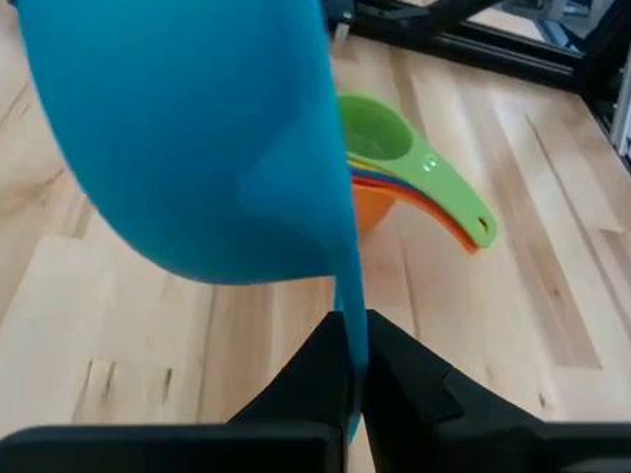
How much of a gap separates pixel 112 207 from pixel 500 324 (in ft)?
0.93

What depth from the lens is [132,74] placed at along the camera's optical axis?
0.07 meters

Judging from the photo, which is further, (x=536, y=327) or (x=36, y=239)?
(x=536, y=327)

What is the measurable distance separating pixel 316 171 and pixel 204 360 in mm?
184

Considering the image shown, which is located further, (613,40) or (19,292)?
(613,40)

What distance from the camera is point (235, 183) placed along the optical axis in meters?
0.07

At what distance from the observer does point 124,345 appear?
0.22 m

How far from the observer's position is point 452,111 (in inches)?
18.08

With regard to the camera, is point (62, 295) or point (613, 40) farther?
point (613, 40)

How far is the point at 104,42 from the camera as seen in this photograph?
6.4 cm

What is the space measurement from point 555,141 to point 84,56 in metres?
0.51

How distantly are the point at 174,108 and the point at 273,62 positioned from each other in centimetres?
1.6

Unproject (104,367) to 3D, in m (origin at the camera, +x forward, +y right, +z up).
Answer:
(0.214, -0.099, -0.061)

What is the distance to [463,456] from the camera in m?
0.05

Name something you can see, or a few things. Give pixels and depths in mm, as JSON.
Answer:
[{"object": "green handle", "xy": [456, 203], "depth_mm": 277}]

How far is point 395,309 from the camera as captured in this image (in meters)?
0.29

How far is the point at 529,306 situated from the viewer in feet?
1.05

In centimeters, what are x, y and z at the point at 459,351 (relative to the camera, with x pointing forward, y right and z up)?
(28.1, 8.7, -7.0)
